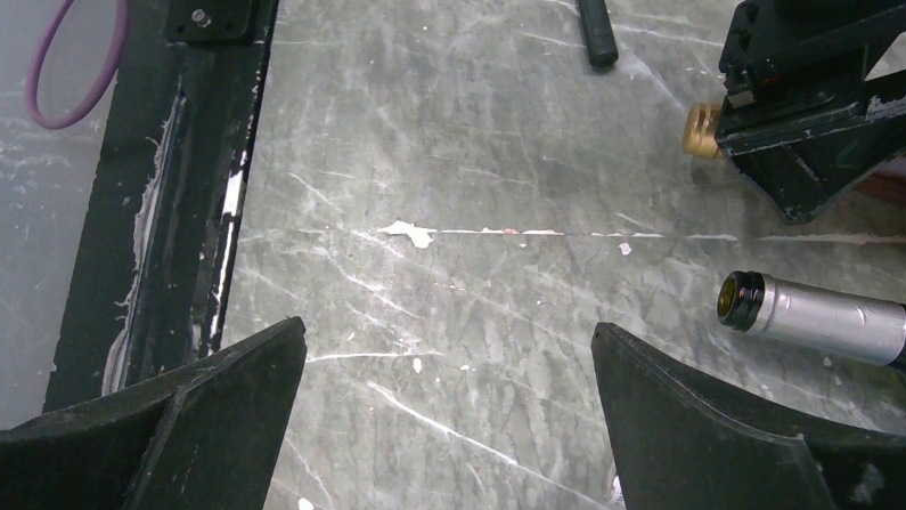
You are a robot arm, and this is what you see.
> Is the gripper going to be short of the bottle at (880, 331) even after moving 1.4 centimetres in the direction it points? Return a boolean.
true
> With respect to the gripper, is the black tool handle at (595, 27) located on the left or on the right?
right
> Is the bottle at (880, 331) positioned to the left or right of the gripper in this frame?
right
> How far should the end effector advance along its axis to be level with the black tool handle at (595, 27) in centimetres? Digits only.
24.2
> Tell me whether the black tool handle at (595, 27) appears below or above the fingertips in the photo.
above
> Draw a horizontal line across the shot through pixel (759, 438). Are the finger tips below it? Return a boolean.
false
